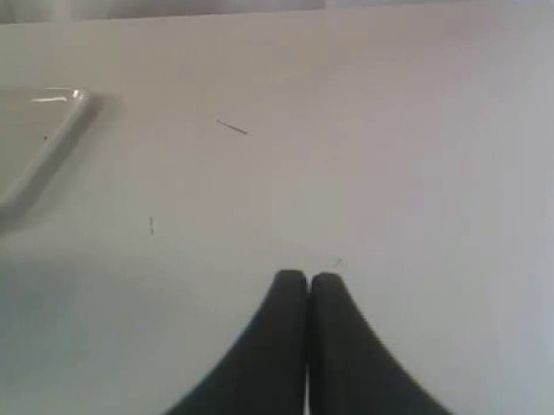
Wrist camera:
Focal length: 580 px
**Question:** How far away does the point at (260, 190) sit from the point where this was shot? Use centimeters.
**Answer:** Around 41.0 centimeters.

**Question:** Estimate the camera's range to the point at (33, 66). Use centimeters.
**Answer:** It's about 62.6 centimeters away.

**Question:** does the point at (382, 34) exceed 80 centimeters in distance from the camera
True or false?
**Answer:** False.

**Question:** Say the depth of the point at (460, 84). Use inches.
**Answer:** 19.6 inches from the camera.

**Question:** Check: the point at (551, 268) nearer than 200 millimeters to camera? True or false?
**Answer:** False.

